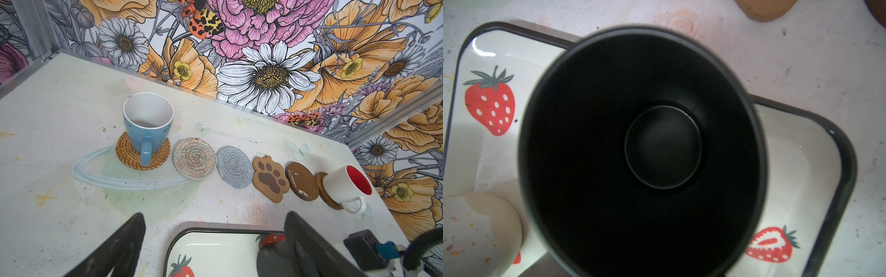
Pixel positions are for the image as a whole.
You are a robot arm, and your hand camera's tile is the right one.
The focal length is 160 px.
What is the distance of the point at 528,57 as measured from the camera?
0.149 m

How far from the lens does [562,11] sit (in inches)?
5.91

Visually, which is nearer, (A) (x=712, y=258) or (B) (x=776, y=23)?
(A) (x=712, y=258)

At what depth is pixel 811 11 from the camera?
0.126 m

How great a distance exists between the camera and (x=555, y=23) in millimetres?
152

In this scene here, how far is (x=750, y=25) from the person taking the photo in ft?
0.434

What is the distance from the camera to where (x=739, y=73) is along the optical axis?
0.136m

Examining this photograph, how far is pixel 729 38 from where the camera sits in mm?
135

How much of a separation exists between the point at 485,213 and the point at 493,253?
0.104ft

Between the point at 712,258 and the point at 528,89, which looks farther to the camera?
the point at 528,89

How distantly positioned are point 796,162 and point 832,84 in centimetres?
6.7

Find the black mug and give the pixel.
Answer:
(641, 148)

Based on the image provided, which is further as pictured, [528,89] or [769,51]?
[528,89]

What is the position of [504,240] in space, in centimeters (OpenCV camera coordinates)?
(-14.1, 7.9, 14.0)

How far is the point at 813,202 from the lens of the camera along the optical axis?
0.128 meters

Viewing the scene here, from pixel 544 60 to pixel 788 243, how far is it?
271 mm

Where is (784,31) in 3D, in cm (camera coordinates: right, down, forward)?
(10.4, -9.0, 13.0)

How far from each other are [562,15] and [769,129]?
215 mm
